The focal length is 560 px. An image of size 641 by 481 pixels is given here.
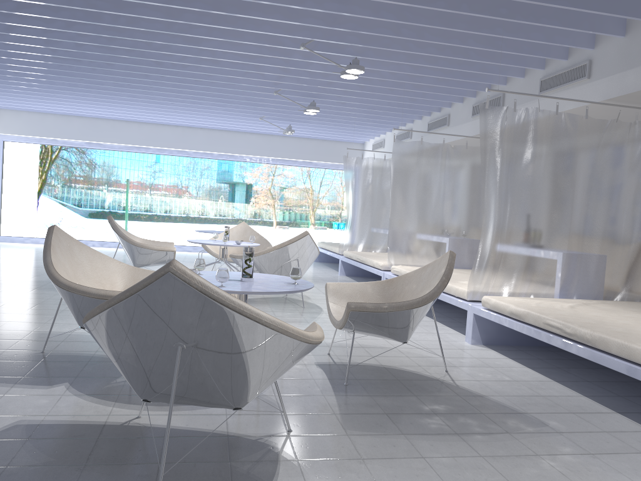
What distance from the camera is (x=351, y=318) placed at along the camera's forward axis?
118 inches

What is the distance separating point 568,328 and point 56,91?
313 inches

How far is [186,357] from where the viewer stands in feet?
5.99

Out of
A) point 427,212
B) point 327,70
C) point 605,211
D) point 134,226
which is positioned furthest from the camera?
point 134,226

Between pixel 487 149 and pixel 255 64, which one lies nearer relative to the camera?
pixel 487 149

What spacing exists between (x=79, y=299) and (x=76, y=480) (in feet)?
3.89

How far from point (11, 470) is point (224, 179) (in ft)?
36.6

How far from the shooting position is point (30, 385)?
8.86 feet

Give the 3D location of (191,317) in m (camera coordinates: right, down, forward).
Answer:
(-0.40, 0.24, 1.73)

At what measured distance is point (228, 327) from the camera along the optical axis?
1765 mm

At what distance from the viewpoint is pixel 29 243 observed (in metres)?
10.5

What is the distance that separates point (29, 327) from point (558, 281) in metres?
3.98

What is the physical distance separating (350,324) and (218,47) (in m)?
3.50

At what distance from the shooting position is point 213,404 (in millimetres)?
1963

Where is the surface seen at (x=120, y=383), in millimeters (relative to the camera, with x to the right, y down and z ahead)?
(-1015, 726, 2818)

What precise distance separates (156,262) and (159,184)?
22.6 ft

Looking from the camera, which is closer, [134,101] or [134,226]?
[134,101]

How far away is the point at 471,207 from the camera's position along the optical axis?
668cm

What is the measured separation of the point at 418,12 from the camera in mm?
4317

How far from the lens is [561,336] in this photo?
3.31m

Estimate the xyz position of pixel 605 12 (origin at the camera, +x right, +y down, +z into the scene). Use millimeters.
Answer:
(1981, -1585, 3857)

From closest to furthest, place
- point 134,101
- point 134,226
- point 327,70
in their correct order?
point 327,70 → point 134,101 → point 134,226
